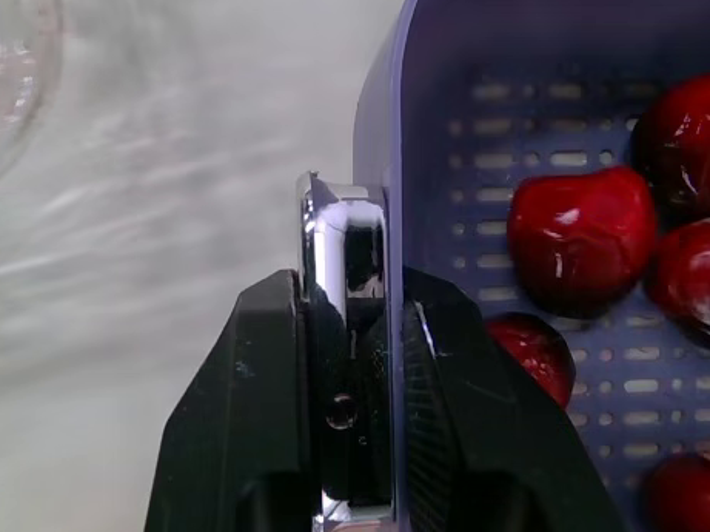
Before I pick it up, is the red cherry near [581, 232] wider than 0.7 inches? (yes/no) yes
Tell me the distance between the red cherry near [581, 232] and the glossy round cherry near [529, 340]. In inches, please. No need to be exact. 1
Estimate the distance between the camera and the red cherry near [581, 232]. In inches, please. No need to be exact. 5
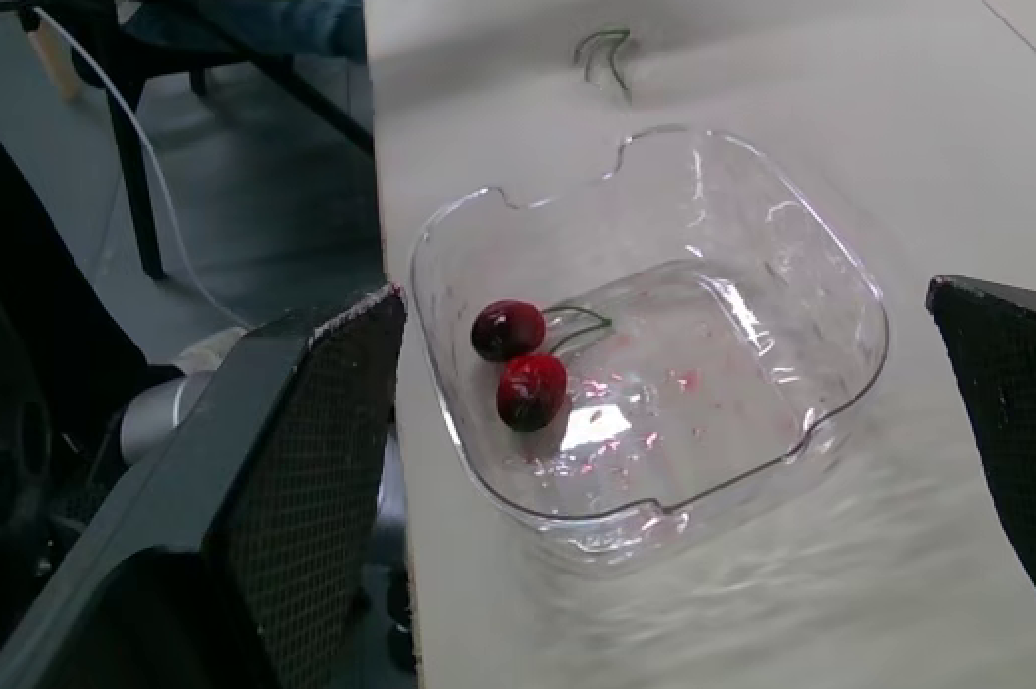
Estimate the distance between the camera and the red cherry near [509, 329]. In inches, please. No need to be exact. 13
